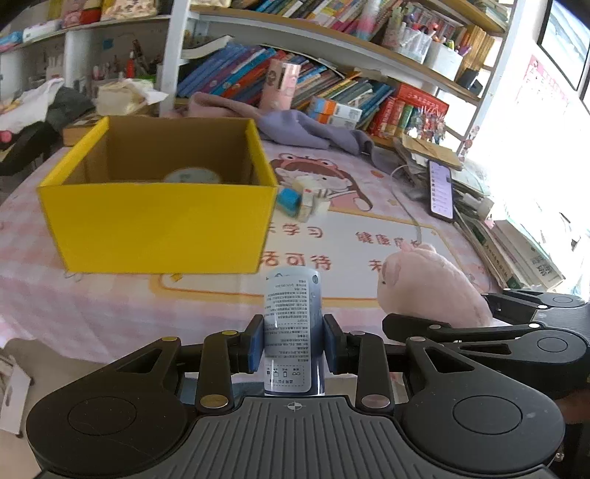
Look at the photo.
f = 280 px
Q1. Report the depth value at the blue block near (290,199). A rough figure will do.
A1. ~0.42 meters

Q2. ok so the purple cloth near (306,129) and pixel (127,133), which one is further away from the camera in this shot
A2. The purple cloth near (306,129)

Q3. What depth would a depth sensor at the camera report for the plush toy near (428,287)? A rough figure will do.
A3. ~0.17 meters

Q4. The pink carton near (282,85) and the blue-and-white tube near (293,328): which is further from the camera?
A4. The pink carton

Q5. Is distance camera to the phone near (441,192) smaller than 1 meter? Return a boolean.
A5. True

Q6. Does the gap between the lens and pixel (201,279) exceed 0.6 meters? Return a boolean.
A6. False

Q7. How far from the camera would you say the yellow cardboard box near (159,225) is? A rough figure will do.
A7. ~0.24 meters

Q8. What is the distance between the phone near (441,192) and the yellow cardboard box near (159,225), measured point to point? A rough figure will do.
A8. ~0.61 meters

